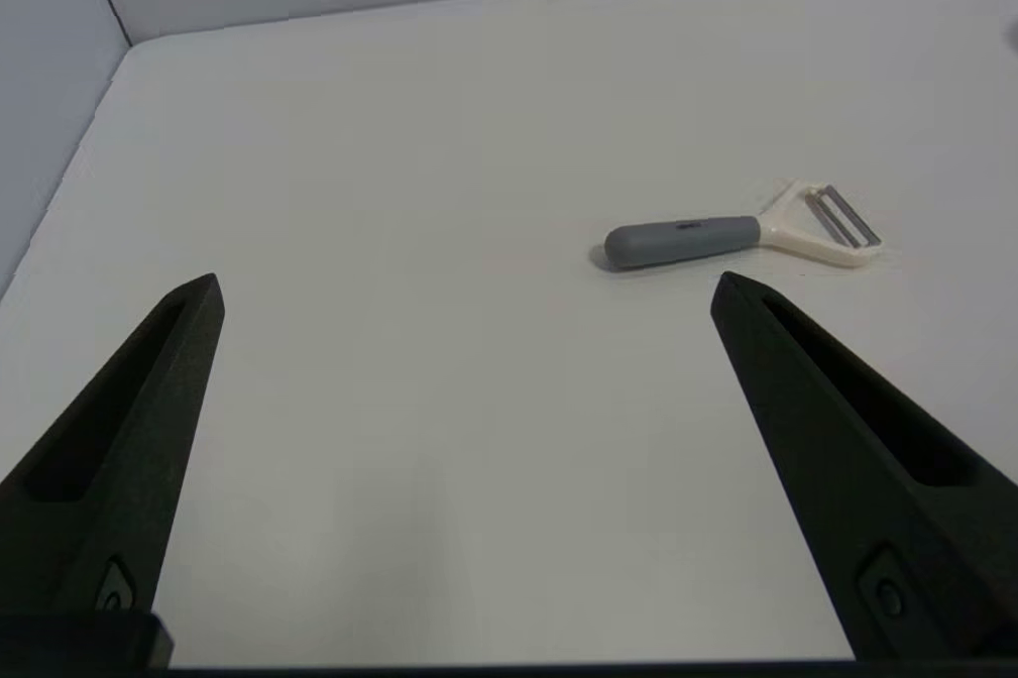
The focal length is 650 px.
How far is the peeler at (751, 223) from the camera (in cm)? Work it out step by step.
Actual size ≈ 13.2 cm
Endpoints: (637, 224), (866, 223)
Size in the image = √((866 - 637)² + (224 - 223)²) = 229 px
Depth = focal length × actual size / size in the image = 650 × 13.2 / 229 = 37.5 cm
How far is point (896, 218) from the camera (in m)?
0.38
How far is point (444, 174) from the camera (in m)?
0.45
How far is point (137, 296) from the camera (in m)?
0.41
